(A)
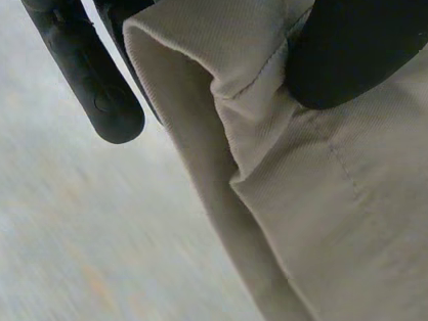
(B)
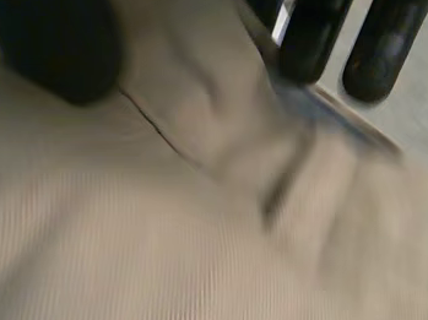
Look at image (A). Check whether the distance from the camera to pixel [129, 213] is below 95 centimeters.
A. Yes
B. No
A
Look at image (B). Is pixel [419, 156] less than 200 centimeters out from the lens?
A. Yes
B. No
A
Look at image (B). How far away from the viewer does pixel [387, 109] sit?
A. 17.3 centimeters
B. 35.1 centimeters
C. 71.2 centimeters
C
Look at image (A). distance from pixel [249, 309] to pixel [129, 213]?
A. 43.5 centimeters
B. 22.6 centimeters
B
